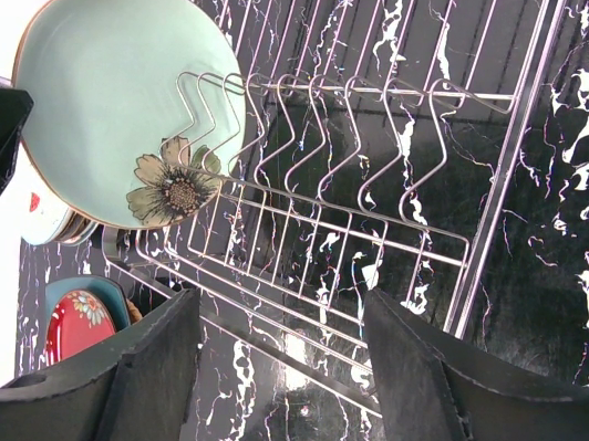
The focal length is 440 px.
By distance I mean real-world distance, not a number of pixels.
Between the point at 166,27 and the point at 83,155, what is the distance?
4.92 inches

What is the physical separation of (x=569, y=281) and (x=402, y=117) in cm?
16.7

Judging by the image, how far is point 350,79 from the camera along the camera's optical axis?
37.5 centimetres

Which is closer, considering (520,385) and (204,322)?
(520,385)

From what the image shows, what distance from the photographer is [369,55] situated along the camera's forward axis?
374mm

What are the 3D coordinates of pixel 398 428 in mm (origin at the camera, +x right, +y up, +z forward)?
(25, -51, 104)

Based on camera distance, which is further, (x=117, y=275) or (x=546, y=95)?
(x=117, y=275)

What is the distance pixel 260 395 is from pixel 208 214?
0.194 meters

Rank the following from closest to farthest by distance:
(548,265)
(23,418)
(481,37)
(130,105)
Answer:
(23,418), (548,265), (481,37), (130,105)

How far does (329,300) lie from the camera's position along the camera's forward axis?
364 mm

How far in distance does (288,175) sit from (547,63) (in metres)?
0.216

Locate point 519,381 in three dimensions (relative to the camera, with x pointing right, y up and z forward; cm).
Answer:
(3.7, -2.6, 6.9)

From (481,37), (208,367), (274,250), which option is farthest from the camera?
(208,367)

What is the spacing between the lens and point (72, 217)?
53.0 cm

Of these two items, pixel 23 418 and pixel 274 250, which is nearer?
pixel 23 418

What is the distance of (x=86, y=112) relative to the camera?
1.096 feet

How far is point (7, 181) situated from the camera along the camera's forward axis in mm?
262

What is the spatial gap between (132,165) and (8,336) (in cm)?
58.9

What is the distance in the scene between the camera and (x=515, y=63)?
30.2 cm

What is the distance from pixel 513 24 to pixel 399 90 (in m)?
0.087

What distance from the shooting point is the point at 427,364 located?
0.083 meters

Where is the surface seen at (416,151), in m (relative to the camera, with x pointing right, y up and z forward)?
(0.093, 0.052, 0.336)

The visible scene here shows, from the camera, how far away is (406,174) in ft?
1.111
